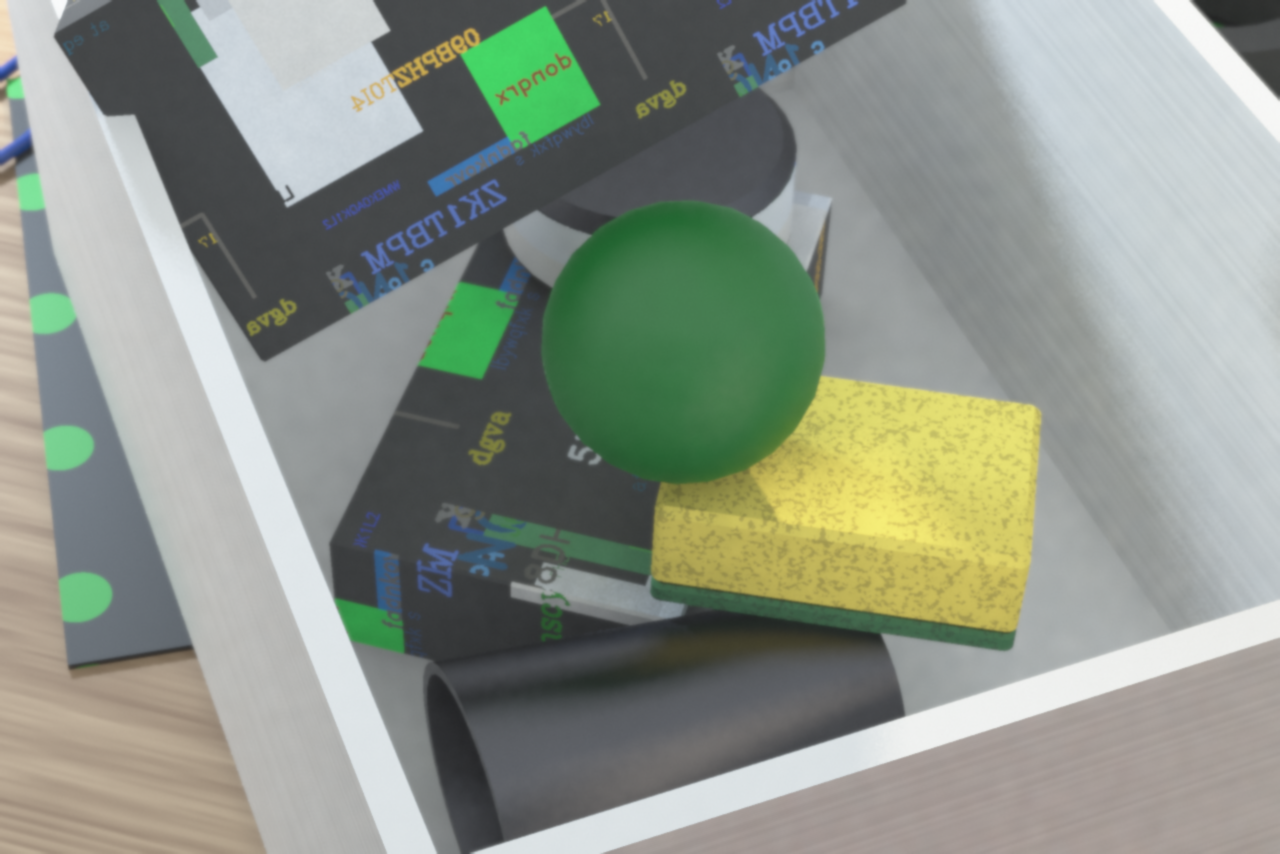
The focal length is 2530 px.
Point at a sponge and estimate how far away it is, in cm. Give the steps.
Pixel: (867, 519)
Edges: (701, 483), (1032, 530)
Size in pixels = sqrt((1032 - 701)**2 + (530 - 483)**2) = 334 px
Real size ~ 8.0 cm
Distance = focal length * real size / size in pixels = 2530 * 8.0 / 334 = 60.6 cm
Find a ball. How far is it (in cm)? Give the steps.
Pixel: (683, 342)
Edges: (561, 415), (804, 269)
Size in pixels = sqrt((804 - 561)**2 + (415 - 269)**2) = 283 px
Real size ~ 6.5 cm
Distance = focal length * real size / size in pixels = 2530 * 6.5 / 283 = 58.1 cm
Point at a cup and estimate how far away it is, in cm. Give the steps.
Pixel: (640, 714)
Edges: (434, 763), (858, 630)
Size in pixels = sqrt((858 - 434)**2 + (763 - 630)**2) = 444 px
Real size ~ 11.4 cm
Distance = focal length * real size / size in pixels = 2530 * 11.4 / 444 = 65.0 cm
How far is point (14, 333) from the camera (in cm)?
77.5
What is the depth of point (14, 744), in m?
0.668
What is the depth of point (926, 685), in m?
0.683
